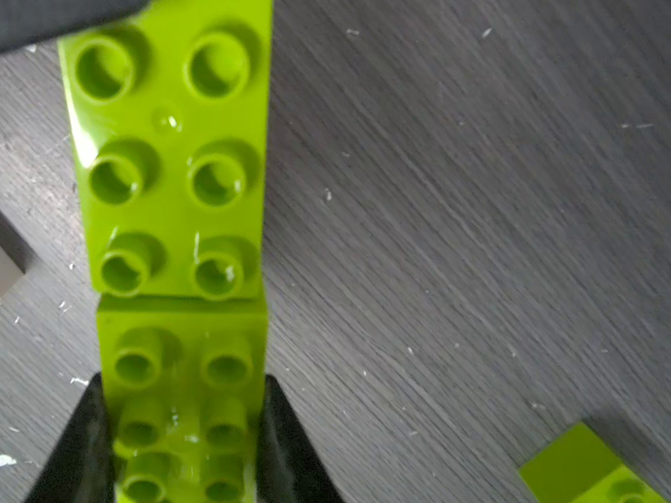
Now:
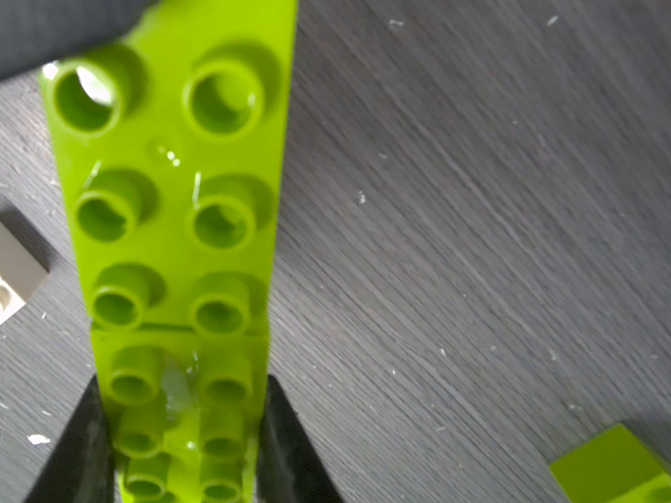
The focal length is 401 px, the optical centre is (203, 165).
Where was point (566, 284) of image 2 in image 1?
[518, 278]
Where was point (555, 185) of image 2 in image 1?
[501, 182]
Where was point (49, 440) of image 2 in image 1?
[16, 460]
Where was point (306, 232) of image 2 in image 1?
[276, 229]
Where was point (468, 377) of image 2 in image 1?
[435, 377]
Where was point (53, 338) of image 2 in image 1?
[25, 345]
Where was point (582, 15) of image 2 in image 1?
[511, 28]
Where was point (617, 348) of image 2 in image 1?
[570, 343]
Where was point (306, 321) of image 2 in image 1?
[279, 321]
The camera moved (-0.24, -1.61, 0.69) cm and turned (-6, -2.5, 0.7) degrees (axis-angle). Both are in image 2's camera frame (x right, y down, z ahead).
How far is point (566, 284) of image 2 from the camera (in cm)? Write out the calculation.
Same point in image 1: (518, 278)
Lens distortion: small, but non-square pixels can throw off triangulation
Depth: about 13.6 cm
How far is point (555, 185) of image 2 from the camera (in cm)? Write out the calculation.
Same point in image 1: (501, 182)
Lens distortion: small
Corrected for the turn = (501, 182) rotated by (6, 2.5, -0.7) degrees = (530, 136)
Disparity in y = 136 - 185 = -49 px
Pixels from centre = 136 - 165 = -29 px
Depth = (focal length * move down - pixels from centre * move ahead) / disparity = (401 * (-1.61) - (-29) * 0.69) / (-49) = (-645.61 - (-20.01)) / (-49) = -625.6 / (-49) = 12.8 cm
